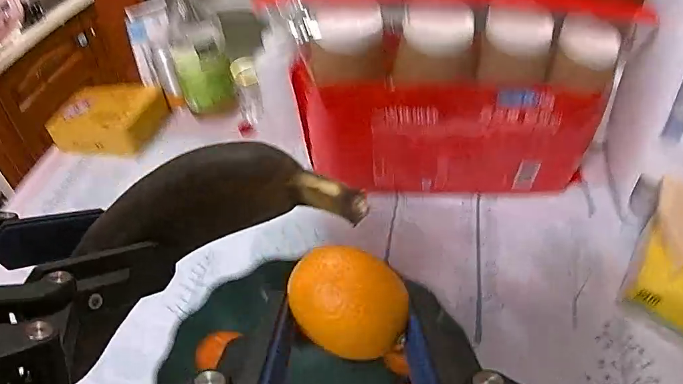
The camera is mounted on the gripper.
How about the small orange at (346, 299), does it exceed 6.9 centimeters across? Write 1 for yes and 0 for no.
0

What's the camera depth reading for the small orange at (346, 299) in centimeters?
11.3 centimeters.

